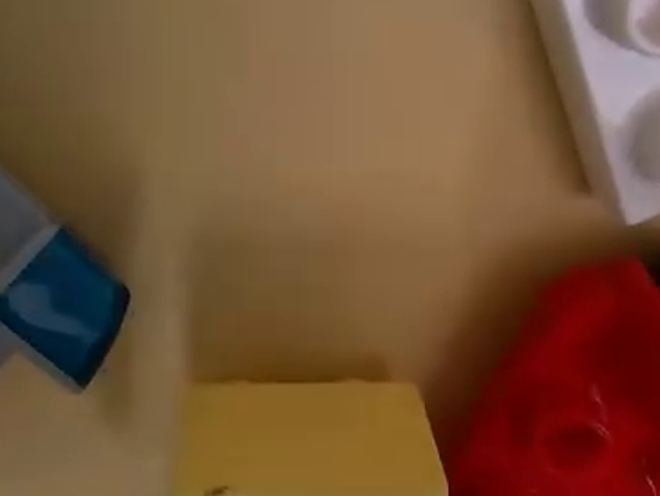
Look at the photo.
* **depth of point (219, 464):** 0.081 m.
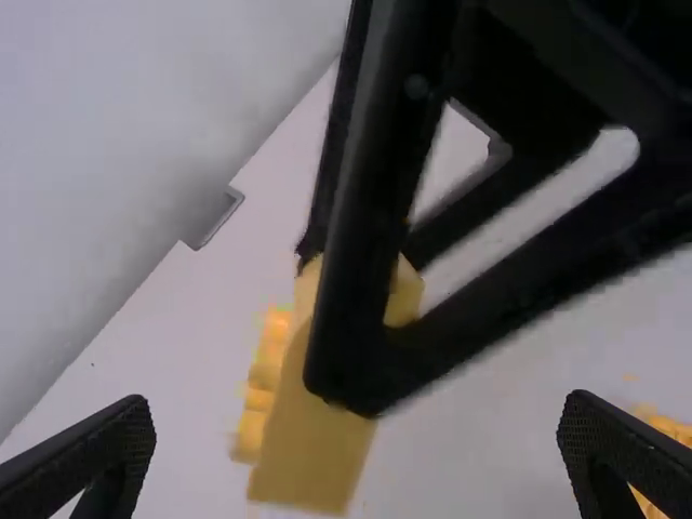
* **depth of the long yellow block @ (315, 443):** 0.082 m.
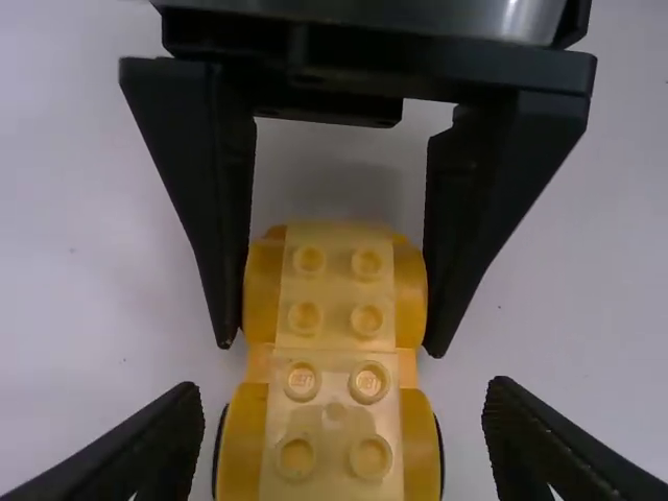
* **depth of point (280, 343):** 0.104 m.
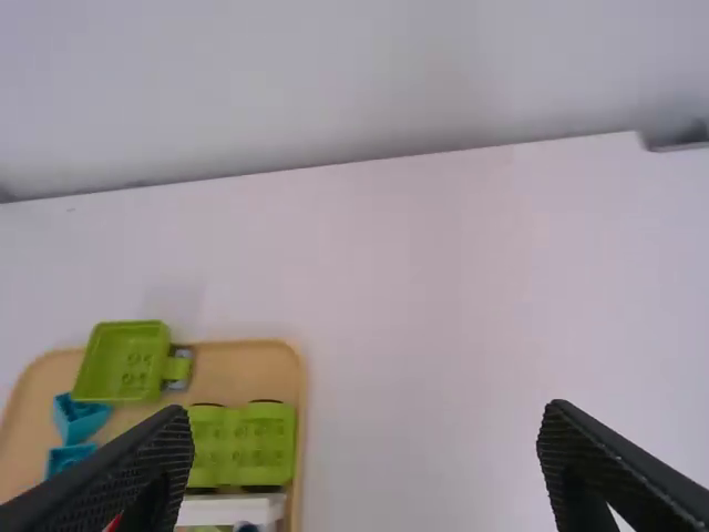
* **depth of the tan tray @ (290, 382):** 0.350 m.
